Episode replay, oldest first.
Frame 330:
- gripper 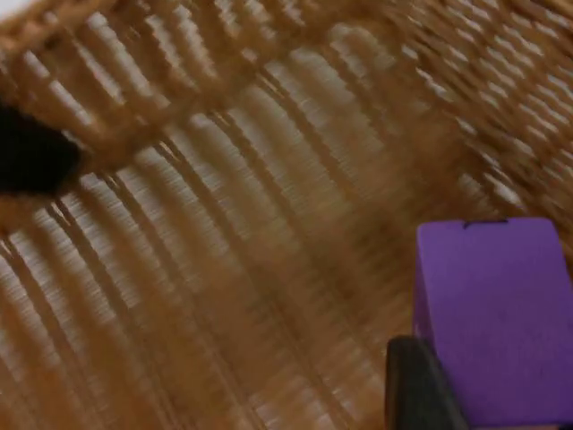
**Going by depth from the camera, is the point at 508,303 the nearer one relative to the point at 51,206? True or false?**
true

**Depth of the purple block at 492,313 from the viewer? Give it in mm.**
The purple block at 492,313 sits about 106 mm away.

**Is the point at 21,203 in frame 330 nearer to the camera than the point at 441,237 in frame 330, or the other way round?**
Pretty sure it's the point at 441,237 in frame 330.

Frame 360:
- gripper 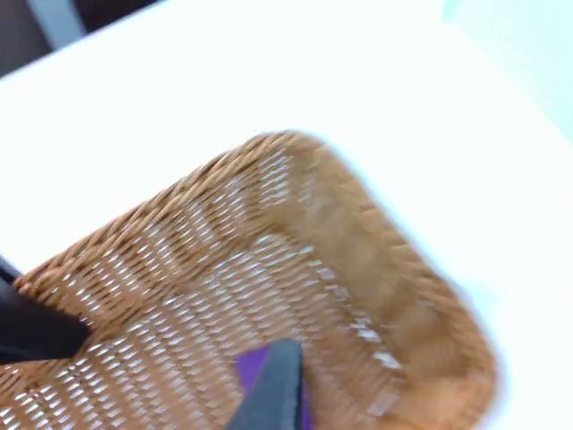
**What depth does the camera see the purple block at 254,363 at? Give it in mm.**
The depth is 485 mm.

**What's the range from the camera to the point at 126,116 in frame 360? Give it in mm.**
I'd say 611 mm.

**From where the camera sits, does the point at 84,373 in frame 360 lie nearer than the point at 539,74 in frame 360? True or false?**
true

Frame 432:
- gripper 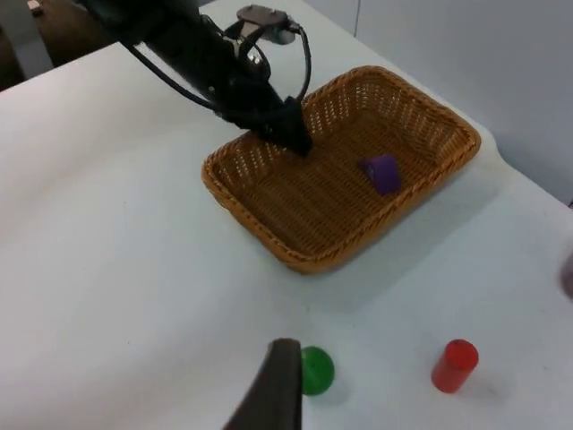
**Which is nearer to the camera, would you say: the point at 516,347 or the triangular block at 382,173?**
Looks like the point at 516,347.

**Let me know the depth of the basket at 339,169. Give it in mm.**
About 698 mm from the camera.

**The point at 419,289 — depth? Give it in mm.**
601 mm or so.

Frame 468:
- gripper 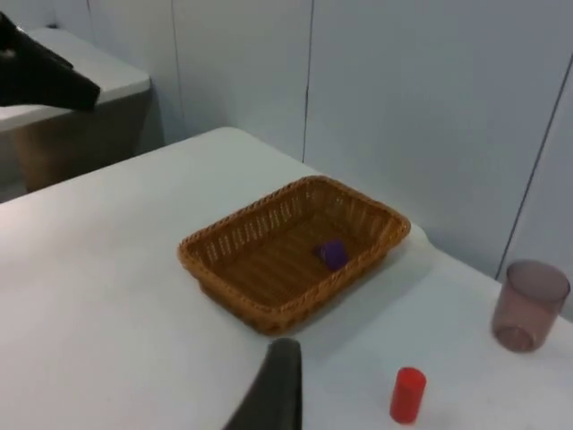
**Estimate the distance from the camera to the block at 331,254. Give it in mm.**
The depth is 765 mm.

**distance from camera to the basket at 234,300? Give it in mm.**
I'd say 629 mm.

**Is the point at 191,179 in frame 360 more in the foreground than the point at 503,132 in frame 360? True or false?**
true

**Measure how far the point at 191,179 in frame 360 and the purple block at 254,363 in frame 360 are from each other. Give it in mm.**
184 mm or so.

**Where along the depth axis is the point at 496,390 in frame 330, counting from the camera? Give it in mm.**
Close to 99 mm.

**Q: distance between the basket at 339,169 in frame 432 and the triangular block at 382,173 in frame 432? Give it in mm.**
Somewhere around 60 mm.

